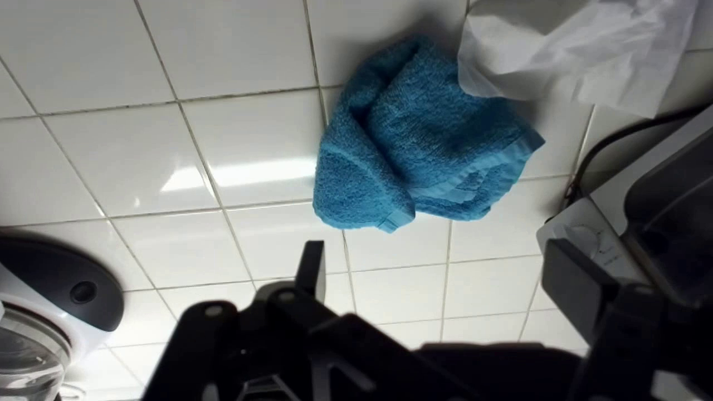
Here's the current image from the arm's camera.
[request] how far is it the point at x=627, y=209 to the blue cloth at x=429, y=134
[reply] Roughly 18.1 centimetres.
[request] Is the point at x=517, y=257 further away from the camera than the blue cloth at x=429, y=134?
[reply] yes
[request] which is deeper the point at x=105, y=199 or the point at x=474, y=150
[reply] The point at x=105, y=199 is the more distant one.
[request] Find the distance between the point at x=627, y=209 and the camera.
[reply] Somewhere near 33.8 centimetres.
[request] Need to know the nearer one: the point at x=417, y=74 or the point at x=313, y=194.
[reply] I'd say the point at x=417, y=74.
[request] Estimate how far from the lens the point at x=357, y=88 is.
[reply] It's roughly 29.9 centimetres from the lens.
